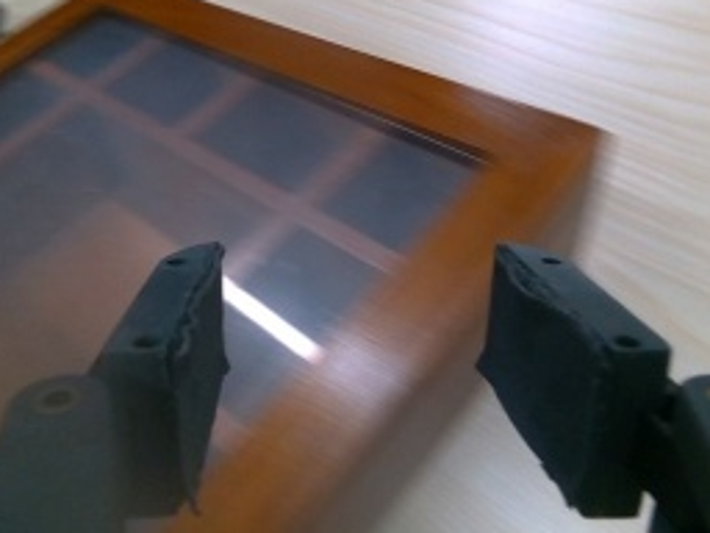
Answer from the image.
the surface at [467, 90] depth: 206 millimetres
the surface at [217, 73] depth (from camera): 242 millimetres
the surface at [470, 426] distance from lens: 195 millimetres
